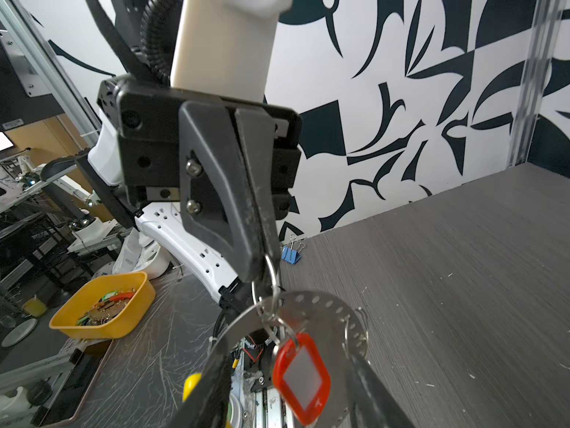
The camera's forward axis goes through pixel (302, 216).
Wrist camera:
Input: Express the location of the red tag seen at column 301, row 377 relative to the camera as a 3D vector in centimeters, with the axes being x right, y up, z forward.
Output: [0.5, -5.9, 10.1]
